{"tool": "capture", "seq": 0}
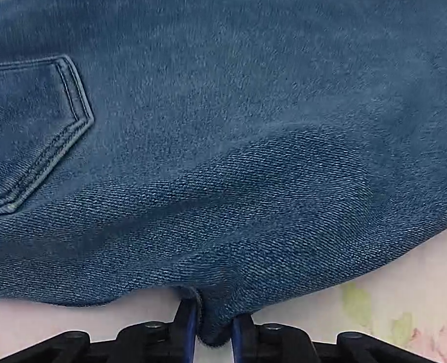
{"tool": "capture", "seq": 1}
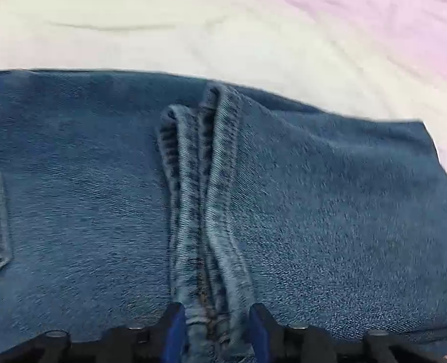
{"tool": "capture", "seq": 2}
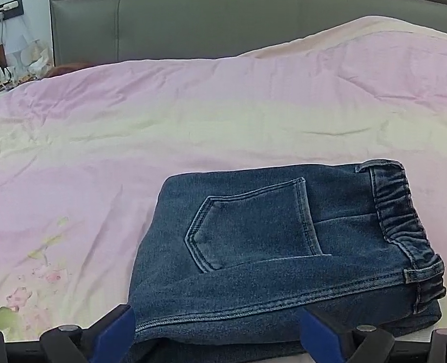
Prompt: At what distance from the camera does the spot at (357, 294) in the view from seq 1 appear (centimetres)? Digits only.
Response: 18.1

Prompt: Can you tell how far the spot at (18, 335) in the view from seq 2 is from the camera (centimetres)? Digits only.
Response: 32.4

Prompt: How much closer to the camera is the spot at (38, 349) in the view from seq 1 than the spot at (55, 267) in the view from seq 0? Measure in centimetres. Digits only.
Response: 6.3

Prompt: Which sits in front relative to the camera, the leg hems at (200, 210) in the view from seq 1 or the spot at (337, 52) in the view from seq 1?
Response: leg hems at (200, 210) in the view from seq 1

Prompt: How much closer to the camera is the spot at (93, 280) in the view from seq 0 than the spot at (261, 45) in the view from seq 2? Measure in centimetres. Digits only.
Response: 105.2

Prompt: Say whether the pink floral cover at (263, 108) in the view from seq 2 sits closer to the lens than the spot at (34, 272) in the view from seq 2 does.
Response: Nope

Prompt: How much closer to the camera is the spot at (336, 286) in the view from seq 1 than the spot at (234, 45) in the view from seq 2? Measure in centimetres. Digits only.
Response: 102.9

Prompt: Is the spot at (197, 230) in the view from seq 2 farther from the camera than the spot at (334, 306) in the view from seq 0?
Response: Yep

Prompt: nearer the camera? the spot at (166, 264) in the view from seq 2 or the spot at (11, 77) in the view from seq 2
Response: spot at (166, 264) in the view from seq 2

